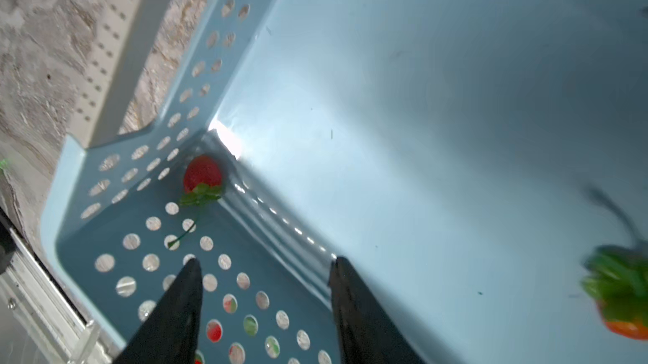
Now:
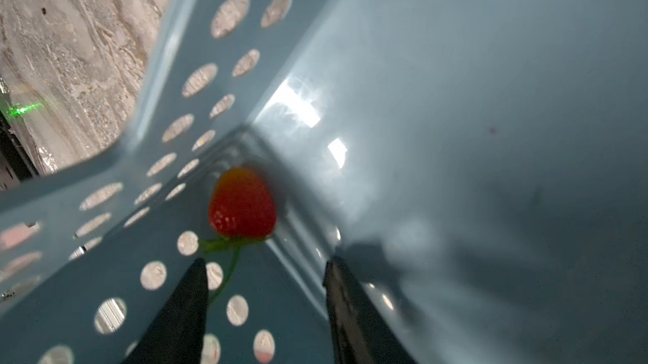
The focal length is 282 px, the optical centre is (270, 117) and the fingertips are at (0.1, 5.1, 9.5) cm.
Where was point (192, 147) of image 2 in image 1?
[177, 137]
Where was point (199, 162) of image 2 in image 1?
[178, 152]
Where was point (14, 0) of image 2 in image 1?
[16, 70]
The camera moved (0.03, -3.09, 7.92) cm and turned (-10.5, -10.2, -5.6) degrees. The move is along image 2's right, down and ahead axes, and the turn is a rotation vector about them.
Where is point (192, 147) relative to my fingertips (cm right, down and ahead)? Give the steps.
Match in image 1: (177, 137)
Lens distortion: small
Corrected for the turn = (177, 137) rotated by (10.5, 10.2, 5.6) degrees = (231, 79)
Parallax in y = 79 - 147 = -68 px
Pixels from centre = 79 - 117 = -38 px
Depth = (focal length · move down - pixels from centre · move ahead) / parallax = (282 · (-3.09) - (-38) · 7.92) / (-68) = (-871.38 - (-300.96)) / (-68) = -570.42 / (-68) = 8.4 cm
Right of the camera = (x - centre x) · depth / focal length = (192 - 270) · 8.4 / 282 = -2.3 cm
Down from the camera = (y - centre y) · depth / focal length = (147 - 117) · 8.4 / 282 = 0.9 cm
Offset = (right, down, depth) - fingertips = (-2.3, 0.9, 8.4) - (0.1, 5.1, 9.5) = (-2.4, -4.2, -1.1) cm
Is that point where the fingertips would close? no
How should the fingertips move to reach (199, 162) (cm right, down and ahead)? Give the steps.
Match in image 1: (178, 152)
Lens distortion: small
Corrected for the turn = (178, 152) rotated by (10.5, 10.2, 5.6) degrees = (231, 93)
Parallax in y = 93 - 162 = -69 px
Pixels from centre = 93 - 117 = -24 px
Depth = (focal length · move down - pixels from centre · move ahead) / parallax = (282 · (-3.09) - (-24) · 7.92) / (-69) = (-871.38 - (-190.08)) / (-69) = -681.3 / (-69) = 9.9 cm
Right of the camera = (x - centre x) · depth / focal length = (199 - 270) · 9.9 / 282 = -2.5 cm
Down from the camera = (y - centre y) · depth / focal length = (162 - 117) · 9.9 / 282 = 1.6 cm
Offset = (right, down, depth) - fingertips = (-2.5, 1.6, 9.9) - (0.1, 5.1, 9.5) = (-2.6, -3.5, 0.4) cm
Is that point where the fingertips would close? no
